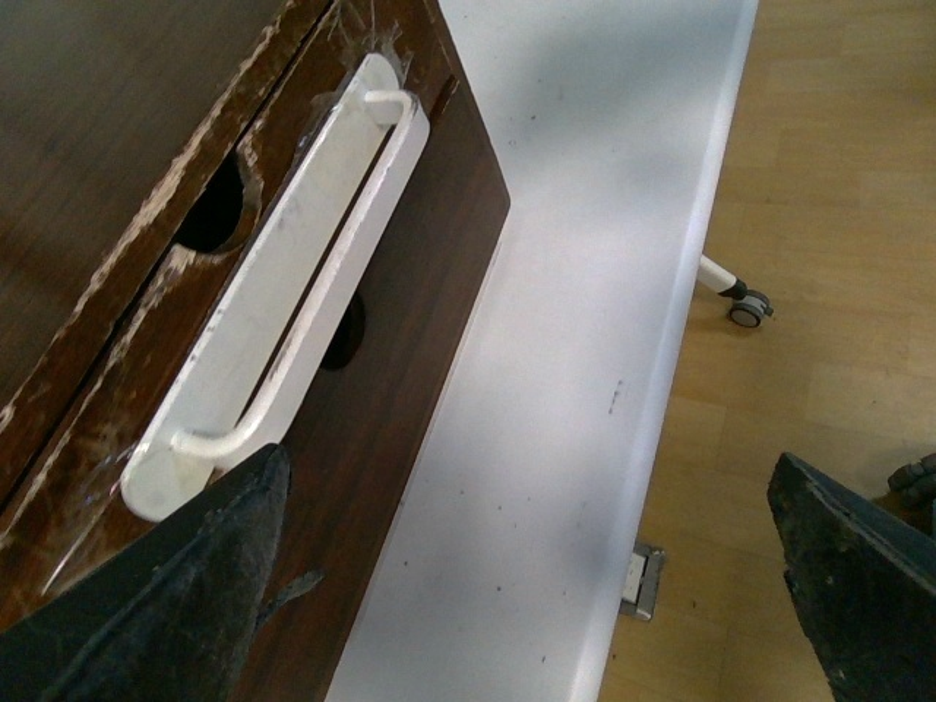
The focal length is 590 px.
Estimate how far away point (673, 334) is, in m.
0.328
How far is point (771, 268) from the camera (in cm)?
109.4
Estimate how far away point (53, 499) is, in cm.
15.5
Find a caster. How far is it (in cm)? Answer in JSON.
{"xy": [749, 310], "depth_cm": 104.3}
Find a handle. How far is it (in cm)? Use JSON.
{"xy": [202, 430], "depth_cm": 18.4}
